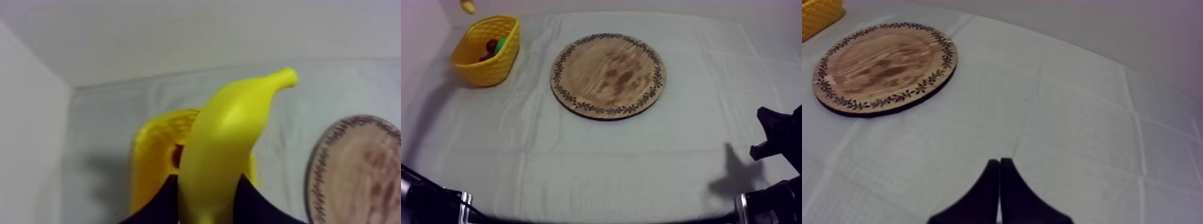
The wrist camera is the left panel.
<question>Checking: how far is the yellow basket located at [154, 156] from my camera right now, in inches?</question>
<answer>approx. 15.6 in</answer>
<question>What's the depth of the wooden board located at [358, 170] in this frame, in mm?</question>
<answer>approx. 412 mm</answer>
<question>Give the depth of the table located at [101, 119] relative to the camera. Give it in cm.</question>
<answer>approx. 53.6 cm</answer>
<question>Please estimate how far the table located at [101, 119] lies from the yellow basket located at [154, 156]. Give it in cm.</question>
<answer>approx. 22.4 cm</answer>
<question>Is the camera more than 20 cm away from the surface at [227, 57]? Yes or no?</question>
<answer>yes</answer>
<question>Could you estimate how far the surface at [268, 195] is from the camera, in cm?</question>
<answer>approx. 42.6 cm</answer>
